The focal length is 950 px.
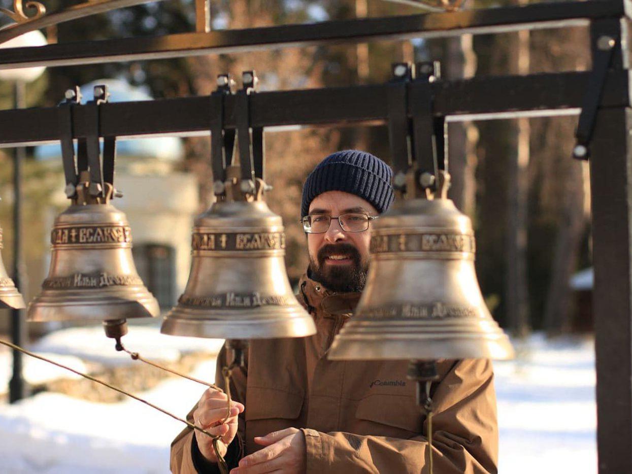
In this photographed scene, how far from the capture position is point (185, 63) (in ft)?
91.5

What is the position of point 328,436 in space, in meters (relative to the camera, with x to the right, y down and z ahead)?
(0.04, 0.61, 2.92)

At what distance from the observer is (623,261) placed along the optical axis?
7.10 ft

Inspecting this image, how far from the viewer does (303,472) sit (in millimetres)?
2920

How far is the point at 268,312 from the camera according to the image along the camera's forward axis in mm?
2289

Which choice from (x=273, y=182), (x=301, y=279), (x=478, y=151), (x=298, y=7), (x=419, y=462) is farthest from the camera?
(x=478, y=151)

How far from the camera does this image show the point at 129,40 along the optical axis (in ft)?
8.38

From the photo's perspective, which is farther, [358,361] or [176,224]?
[176,224]

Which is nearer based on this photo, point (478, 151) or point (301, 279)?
point (301, 279)

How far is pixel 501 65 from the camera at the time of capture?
31.9 metres

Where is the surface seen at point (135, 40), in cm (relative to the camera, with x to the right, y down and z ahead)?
(-48, -52, 255)

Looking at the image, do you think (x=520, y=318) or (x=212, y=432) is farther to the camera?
(x=520, y=318)

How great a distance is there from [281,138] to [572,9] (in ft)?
65.1

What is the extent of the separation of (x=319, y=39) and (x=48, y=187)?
2025 cm

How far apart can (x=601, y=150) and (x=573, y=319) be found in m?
30.3

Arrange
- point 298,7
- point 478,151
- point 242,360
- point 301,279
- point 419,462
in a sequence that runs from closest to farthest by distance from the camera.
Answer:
point 242,360, point 419,462, point 301,279, point 298,7, point 478,151

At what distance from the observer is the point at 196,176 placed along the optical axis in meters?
24.5

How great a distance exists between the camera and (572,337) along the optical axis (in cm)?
2704

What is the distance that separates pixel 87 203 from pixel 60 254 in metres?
0.17

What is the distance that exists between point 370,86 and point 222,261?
1.83 feet

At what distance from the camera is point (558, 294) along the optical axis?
28.3 meters

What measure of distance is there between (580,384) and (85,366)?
26.2 feet

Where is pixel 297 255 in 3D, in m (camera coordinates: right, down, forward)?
(-0.44, 0.45, 23.20)
